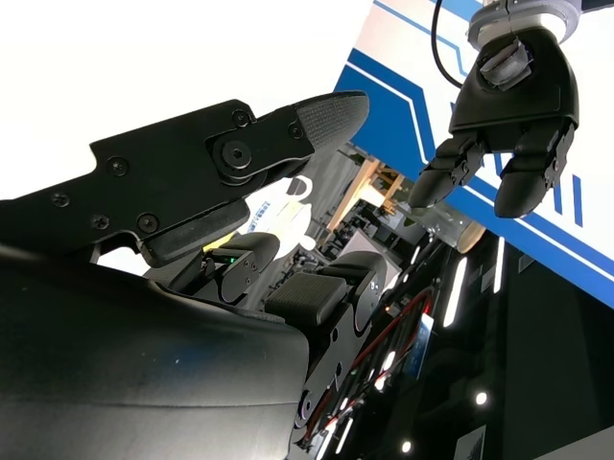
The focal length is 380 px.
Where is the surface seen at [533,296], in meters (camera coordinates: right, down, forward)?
(2.289, 0.654, 3.831)

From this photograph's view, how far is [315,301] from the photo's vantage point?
11.4cm

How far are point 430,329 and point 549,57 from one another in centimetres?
511.3

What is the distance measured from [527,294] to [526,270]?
1.276 ft

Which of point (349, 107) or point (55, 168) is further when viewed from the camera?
point (55, 168)

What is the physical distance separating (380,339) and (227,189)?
19.535 feet

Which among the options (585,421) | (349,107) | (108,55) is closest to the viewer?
(349,107)

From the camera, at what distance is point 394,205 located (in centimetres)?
175.1

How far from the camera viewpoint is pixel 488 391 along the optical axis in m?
3.484

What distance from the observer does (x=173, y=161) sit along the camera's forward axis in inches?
3.00

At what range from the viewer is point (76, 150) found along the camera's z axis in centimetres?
25.8

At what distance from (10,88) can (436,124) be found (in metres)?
1.141

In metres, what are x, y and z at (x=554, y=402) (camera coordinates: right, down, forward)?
(1.840, 1.277, 2.815)

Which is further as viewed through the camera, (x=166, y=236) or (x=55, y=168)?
(x=55, y=168)

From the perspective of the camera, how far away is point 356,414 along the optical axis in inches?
202.83

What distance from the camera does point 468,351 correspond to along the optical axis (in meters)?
4.187

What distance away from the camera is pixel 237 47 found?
354mm

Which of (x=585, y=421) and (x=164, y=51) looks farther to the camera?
(x=585, y=421)

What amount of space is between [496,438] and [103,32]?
3724mm

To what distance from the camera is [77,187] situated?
6.8cm

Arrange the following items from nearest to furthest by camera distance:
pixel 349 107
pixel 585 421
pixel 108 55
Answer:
pixel 349 107 → pixel 108 55 → pixel 585 421

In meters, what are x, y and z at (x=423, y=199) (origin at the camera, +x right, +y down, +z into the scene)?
(0.095, -0.028, 0.316)

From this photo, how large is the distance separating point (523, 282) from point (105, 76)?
466.8 cm
